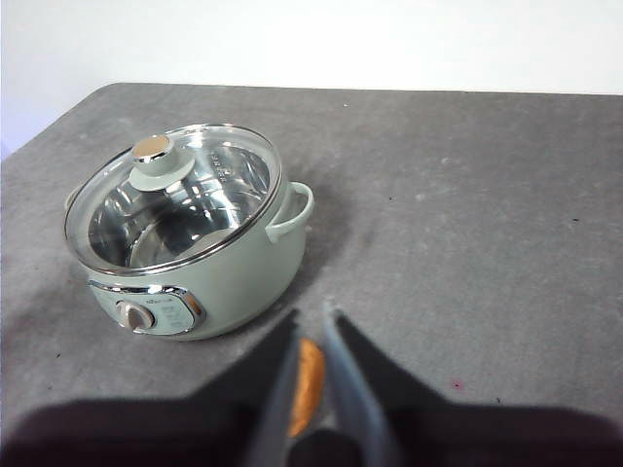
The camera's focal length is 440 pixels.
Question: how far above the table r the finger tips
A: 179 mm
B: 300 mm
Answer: B: 300 mm

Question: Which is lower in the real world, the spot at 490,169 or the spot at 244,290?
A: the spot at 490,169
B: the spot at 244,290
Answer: A: the spot at 490,169

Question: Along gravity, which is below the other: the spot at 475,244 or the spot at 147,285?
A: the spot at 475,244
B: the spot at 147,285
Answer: A: the spot at 475,244

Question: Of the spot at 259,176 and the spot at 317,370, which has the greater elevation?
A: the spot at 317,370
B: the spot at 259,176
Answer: B: the spot at 259,176

